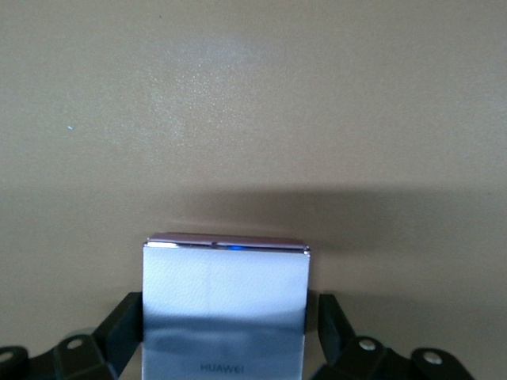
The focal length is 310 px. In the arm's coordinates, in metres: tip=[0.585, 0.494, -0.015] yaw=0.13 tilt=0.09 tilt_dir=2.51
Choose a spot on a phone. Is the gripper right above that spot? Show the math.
Phone: pixel (224, 297)
Going straight down, the gripper lands at: (235, 302)
Error right in the picture ≈ -0.001 m
Error up in the picture ≈ 0.014 m
Picture right, in the arm's axes = (cos(yaw), sin(yaw)) = (cos(0.13), sin(0.13)) = (0.992, 0.130)
Picture up, in the arm's axes = (-sin(yaw), cos(yaw)) = (-0.130, 0.992)
Move = error right · picture right + error up · picture up = -0.001 · (0.992, 0.130) + 0.014 · (-0.130, 0.992) = (-0.003, 0.014) m
New position = tip + move = (0.585, 0.494) + (-0.003, 0.014) = (0.582, 0.508) m
Length of the move = √((-0.003)² + 0.014²) = 0.014 m
Lined up (within 0.02 m)? 0.014 < 0.02, so yes
